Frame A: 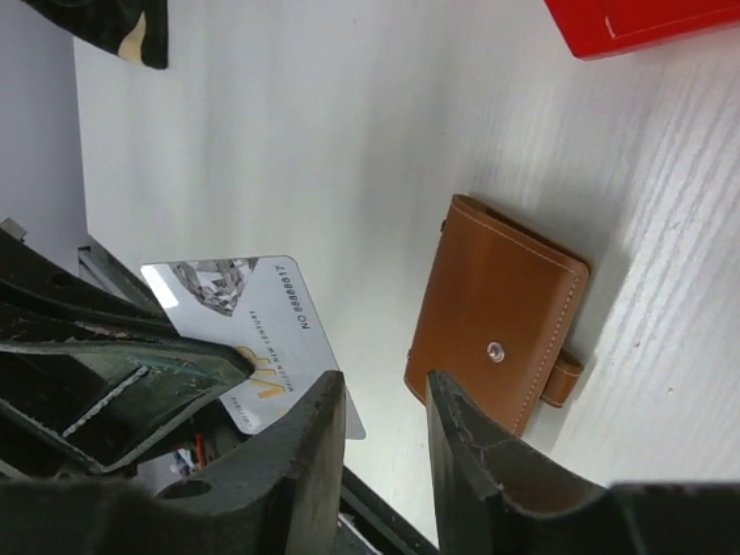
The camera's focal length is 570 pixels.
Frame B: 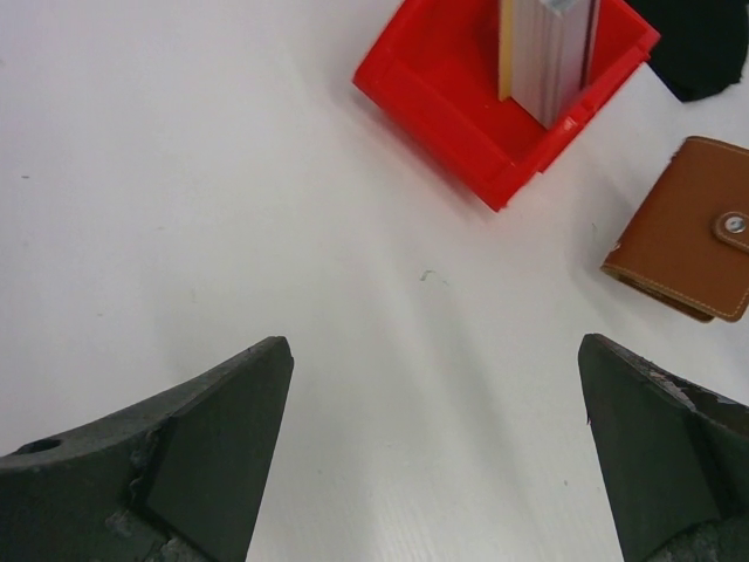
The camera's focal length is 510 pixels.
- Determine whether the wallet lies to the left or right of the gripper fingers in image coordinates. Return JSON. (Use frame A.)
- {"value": "right"}
